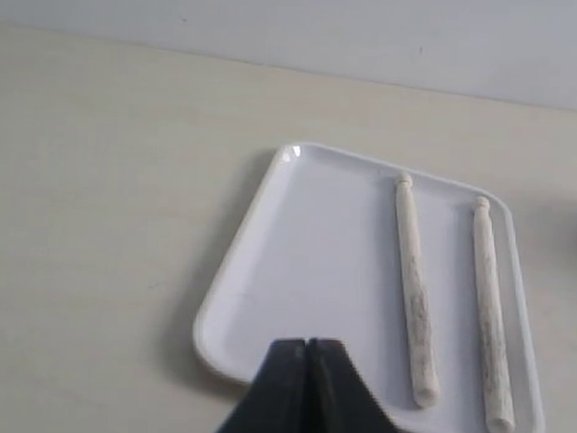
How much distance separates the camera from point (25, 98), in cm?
Roughly 51.0cm

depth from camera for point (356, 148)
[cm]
Roughly 54.9cm

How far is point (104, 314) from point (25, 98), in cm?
Roughly 24.9cm

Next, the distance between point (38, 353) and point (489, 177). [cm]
Roughly 40.2cm

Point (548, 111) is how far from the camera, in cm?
Roughly 70.7cm

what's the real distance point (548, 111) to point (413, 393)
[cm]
Roughly 48.6cm

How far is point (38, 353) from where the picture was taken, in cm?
Roughly 31.7cm

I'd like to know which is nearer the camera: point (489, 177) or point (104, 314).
Point (104, 314)

